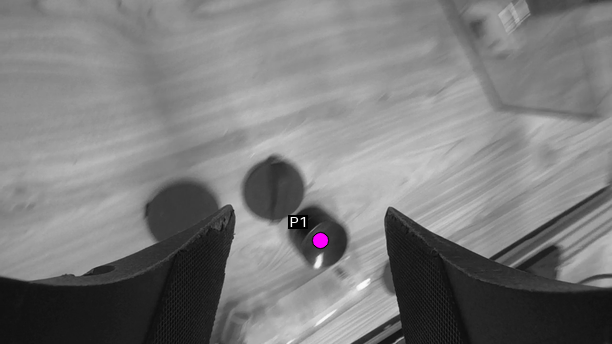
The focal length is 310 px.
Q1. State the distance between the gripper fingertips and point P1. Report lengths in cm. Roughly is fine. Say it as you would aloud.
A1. eleven centimetres

